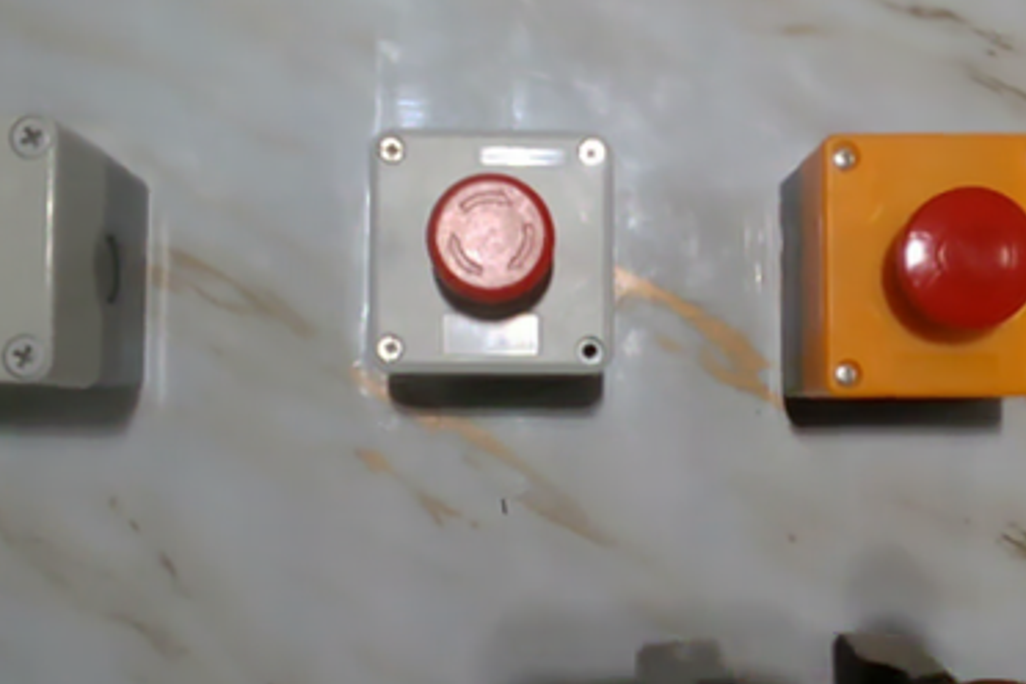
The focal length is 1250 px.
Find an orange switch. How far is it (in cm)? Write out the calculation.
Pixel: (922, 213)
Endpoints: (925, 136), (925, 398)
Apparent span = 398 − 136 = 262 px
True span ≈ 7.8 cm
Depth = focal length × true span ÷ apparent span = 1250 × 7.8 ÷ 262 = 37.2 cm
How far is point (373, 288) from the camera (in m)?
0.361
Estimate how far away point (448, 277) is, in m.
0.334
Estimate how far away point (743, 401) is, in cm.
43.1
